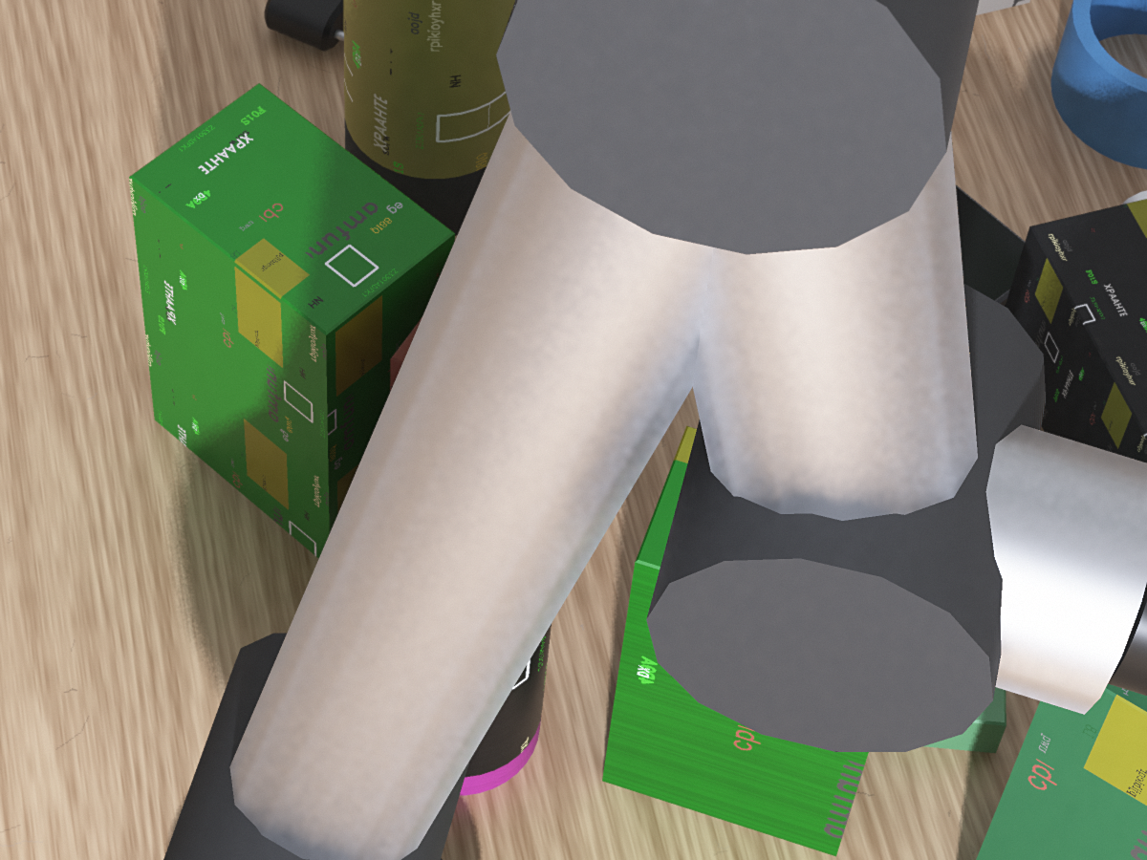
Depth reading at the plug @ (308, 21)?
Approximately 126 cm
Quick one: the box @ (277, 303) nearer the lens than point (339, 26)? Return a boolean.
True
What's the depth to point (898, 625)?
Approximately 66 cm
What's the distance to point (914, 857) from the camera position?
Approximately 106 cm
